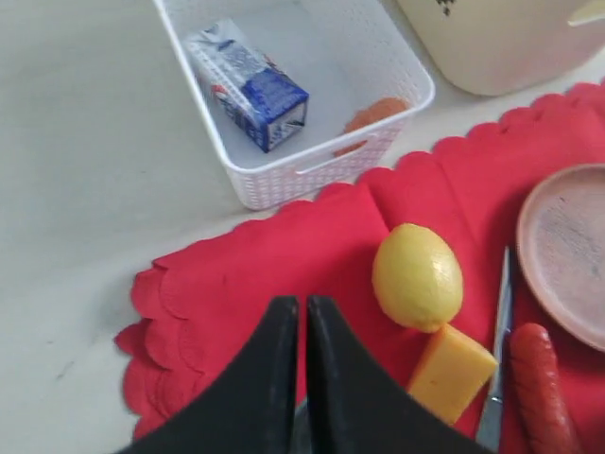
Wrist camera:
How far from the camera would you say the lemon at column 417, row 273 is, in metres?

0.290 metres.

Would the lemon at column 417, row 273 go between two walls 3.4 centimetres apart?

No.

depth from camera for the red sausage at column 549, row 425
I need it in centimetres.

28.7 centimetres.

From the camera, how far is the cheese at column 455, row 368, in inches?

11.2 inches.

